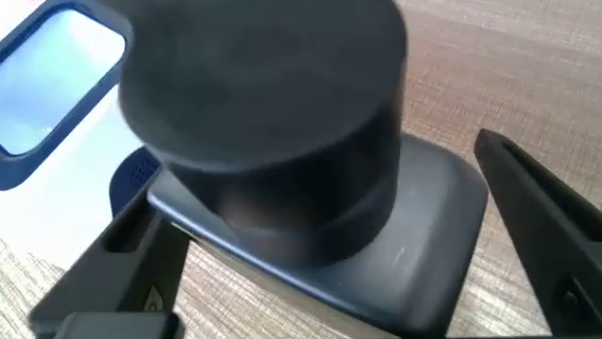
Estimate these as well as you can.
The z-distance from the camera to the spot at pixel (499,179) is 103 mm.
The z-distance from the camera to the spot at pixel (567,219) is 76 mm.
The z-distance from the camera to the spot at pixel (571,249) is 72 mm.
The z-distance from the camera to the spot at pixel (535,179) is 90 mm.
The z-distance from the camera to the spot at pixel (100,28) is 171 mm.
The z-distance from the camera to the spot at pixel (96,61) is 160 mm.
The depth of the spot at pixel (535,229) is 85 mm.
